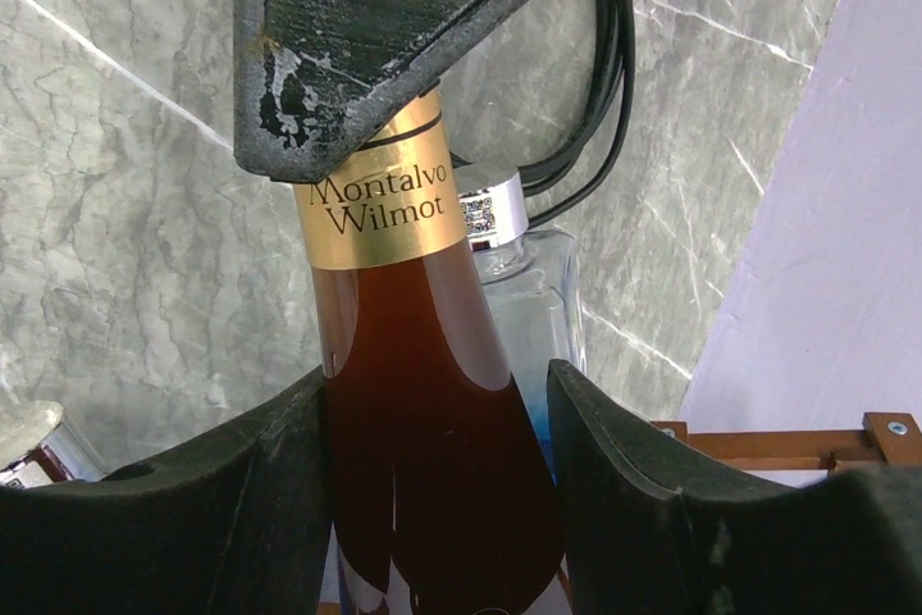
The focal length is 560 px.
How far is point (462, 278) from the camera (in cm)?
10.3
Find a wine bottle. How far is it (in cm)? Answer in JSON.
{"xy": [442, 486], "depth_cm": 10.5}
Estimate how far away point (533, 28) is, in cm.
26.7
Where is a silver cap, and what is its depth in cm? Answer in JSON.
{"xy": [488, 185], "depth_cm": 18.2}
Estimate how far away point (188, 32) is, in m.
0.19
